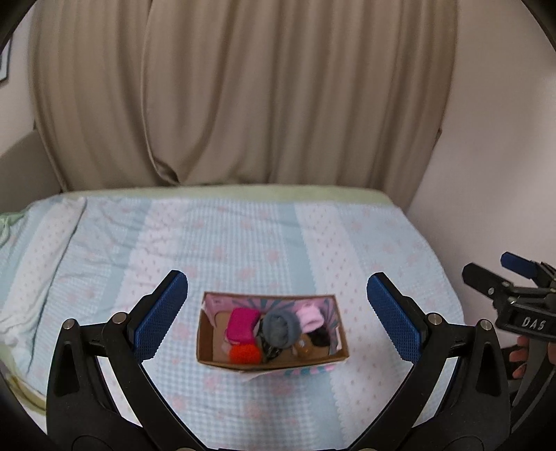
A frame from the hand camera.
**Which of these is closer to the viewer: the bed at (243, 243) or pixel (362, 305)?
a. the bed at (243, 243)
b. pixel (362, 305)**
b. pixel (362, 305)

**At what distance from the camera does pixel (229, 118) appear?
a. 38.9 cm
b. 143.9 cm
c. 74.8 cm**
c. 74.8 cm

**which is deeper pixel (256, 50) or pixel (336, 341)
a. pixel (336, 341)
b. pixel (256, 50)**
b. pixel (256, 50)

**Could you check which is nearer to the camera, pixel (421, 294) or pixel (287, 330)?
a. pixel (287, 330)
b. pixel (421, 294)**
a. pixel (287, 330)

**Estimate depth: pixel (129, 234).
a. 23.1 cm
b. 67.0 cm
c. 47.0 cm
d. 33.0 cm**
b. 67.0 cm

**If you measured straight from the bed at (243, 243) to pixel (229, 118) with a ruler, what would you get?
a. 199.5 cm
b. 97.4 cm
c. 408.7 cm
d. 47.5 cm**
d. 47.5 cm

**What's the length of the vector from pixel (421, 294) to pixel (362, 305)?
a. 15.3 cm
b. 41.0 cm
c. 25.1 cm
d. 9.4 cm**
c. 25.1 cm

